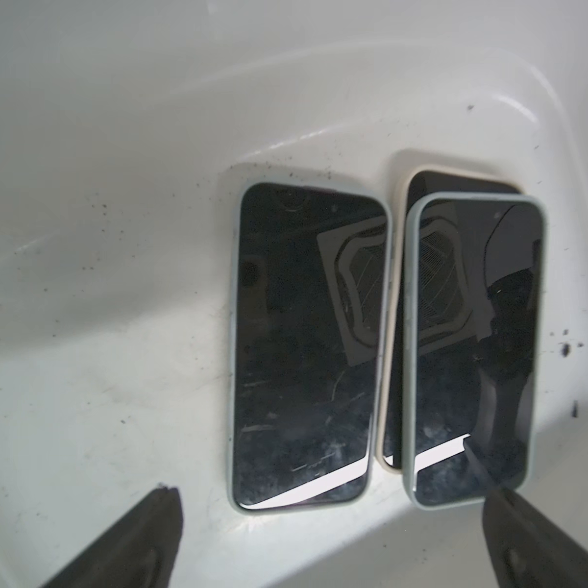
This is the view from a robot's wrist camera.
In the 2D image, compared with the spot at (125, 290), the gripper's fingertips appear lower.
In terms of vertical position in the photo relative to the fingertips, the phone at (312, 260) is further up.
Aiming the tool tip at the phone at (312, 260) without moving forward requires 0 centimeters left and 4 centimeters up.
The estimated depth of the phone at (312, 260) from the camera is 15 centimeters.
